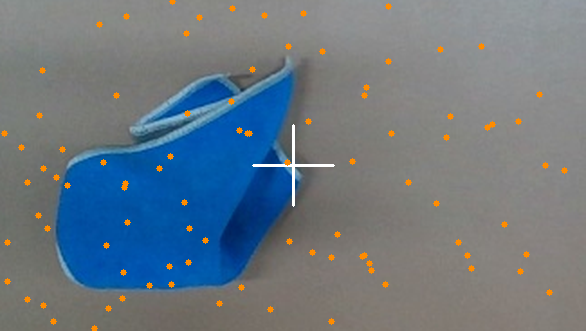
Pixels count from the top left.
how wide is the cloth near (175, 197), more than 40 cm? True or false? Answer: False
